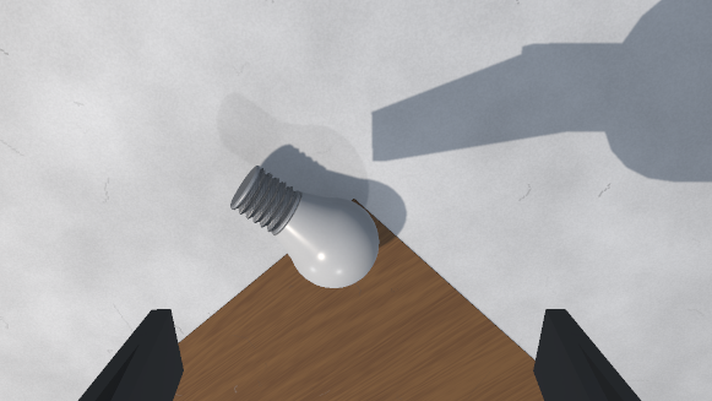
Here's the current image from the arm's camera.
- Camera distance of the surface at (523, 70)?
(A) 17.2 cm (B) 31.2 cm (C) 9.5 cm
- (A)
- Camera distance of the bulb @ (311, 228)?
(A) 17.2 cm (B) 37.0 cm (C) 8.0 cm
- (A)
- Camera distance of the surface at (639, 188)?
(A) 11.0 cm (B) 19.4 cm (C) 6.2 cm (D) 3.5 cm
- (B)
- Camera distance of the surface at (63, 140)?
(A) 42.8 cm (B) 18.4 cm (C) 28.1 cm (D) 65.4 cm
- (B)
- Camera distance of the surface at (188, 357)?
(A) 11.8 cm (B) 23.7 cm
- (B)
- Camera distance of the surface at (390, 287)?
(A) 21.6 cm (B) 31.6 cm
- (A)
